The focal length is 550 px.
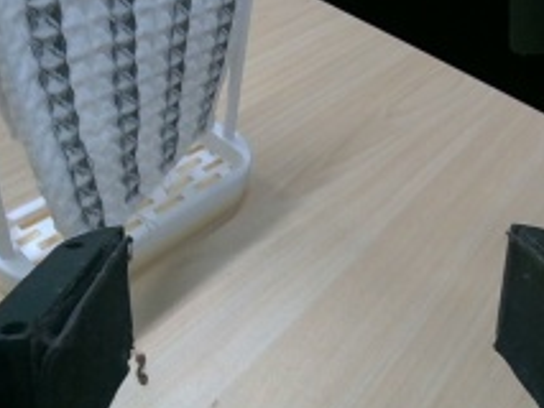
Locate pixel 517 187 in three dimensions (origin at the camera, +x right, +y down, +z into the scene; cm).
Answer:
(18.7, -1.2, 42.1)

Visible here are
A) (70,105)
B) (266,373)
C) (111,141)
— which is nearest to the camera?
(70,105)

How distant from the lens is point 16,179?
0.334m

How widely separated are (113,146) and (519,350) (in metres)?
0.190

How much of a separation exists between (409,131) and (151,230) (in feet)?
0.803

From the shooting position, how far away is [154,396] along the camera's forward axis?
254mm

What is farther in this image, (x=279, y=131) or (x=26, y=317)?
(x=279, y=131)

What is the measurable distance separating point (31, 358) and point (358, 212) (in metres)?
0.317

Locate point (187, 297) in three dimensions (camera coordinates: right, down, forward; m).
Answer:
(-0.045, 0.050, 0.297)

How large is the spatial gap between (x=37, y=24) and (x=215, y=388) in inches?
6.89

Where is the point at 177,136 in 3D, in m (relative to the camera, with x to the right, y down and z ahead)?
(-0.049, -0.035, 0.290)

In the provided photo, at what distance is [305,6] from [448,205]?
288mm

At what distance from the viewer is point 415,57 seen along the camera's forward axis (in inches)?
21.11

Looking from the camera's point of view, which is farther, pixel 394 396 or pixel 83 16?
pixel 394 396

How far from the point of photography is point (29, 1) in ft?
0.576

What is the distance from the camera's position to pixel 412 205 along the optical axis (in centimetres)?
38.5

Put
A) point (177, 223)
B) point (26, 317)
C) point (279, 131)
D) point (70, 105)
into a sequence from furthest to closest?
point (279, 131), point (177, 223), point (70, 105), point (26, 317)

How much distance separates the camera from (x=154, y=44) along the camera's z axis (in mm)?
235

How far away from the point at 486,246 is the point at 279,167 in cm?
15.0

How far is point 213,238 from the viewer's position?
1.081 ft

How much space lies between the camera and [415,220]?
1.226 ft

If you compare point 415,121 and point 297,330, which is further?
point 415,121

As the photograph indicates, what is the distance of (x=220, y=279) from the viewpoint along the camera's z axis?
0.309 meters
